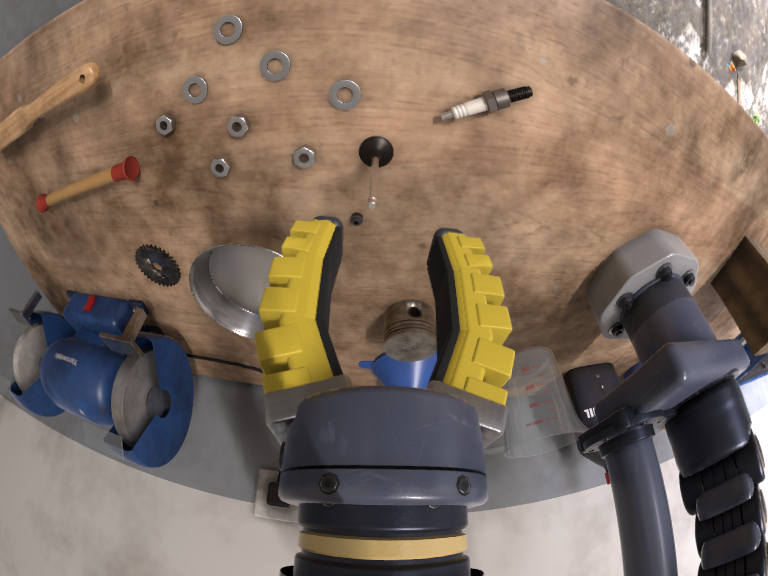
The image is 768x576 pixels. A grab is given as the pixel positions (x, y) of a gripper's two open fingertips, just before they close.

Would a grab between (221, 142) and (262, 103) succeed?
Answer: Yes

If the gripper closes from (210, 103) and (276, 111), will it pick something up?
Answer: No

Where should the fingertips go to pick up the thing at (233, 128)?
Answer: [[226, 106], [255, 142]]

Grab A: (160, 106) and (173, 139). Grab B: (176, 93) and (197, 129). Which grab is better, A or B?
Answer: A

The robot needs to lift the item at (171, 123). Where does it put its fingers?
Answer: [[158, 104], [177, 141]]

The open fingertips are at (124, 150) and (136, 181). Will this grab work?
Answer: No

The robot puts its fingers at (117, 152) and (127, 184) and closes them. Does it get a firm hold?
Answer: No

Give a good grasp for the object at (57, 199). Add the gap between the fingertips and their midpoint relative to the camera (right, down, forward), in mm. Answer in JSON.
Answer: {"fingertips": [[75, 170], [88, 196]], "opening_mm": 36, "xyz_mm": [-338, -117, 225]}

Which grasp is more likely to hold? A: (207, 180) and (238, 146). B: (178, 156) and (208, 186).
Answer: A

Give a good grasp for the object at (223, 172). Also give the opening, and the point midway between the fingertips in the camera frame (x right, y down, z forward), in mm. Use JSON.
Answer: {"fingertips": [[207, 149], [239, 180]], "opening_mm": 42, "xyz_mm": [-139, -107, 237]}

